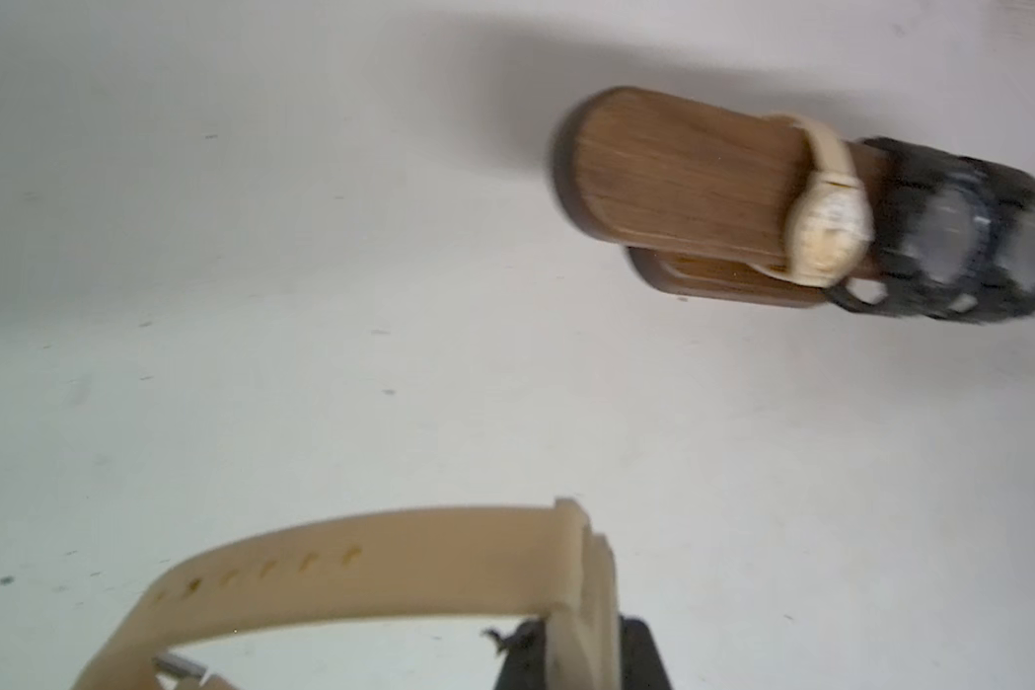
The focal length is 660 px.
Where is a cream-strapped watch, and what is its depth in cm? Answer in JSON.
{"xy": [829, 222], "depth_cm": 24.0}
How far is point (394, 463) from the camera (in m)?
0.25
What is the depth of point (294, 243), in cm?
24.9
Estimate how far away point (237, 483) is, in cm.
22.6
